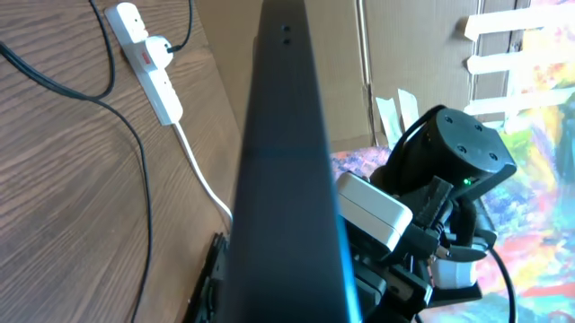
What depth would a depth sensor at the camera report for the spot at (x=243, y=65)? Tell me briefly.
The camera is 861 millimeters from the spot at (x=243, y=65).
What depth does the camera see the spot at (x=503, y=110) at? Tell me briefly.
Roughly 898 millimeters from the viewpoint.
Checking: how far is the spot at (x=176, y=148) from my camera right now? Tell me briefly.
It's 583 millimeters away.
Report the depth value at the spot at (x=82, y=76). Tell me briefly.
I'd estimate 386 millimeters.
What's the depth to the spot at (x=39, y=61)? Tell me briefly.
Its depth is about 331 millimeters.
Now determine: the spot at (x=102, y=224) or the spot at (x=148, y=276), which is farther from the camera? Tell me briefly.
It would be the spot at (x=148, y=276).
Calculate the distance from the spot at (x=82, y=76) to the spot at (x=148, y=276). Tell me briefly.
They're about 301 millimeters apart.
